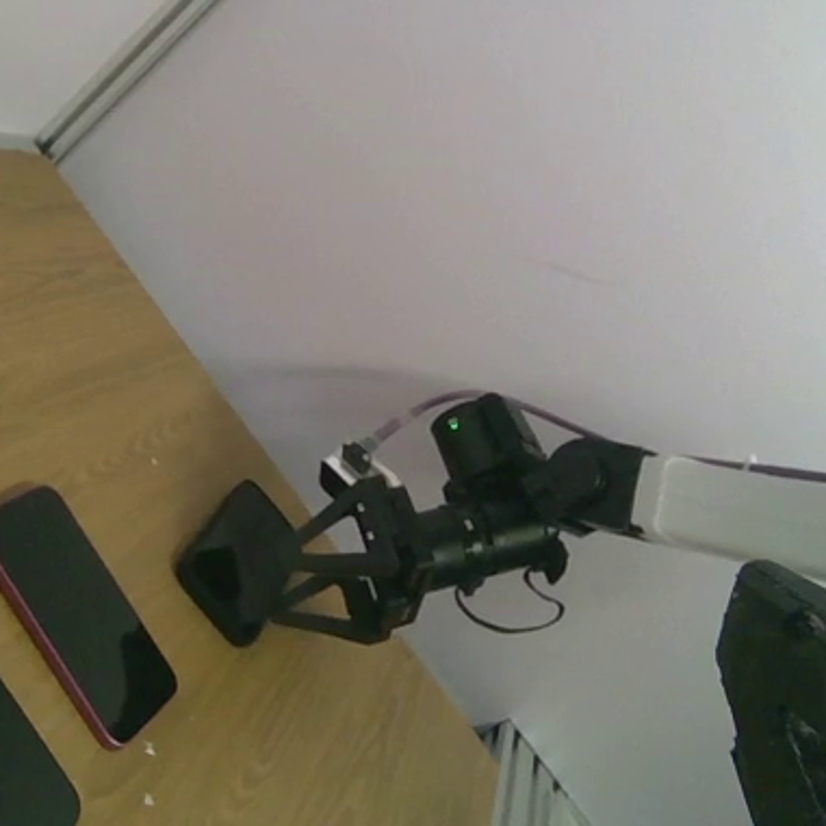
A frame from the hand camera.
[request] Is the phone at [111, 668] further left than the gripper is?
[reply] yes
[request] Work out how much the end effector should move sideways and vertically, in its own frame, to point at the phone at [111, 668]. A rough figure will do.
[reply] left 4 in / down 12 in
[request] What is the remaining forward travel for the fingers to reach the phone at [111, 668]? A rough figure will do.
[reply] 10 in
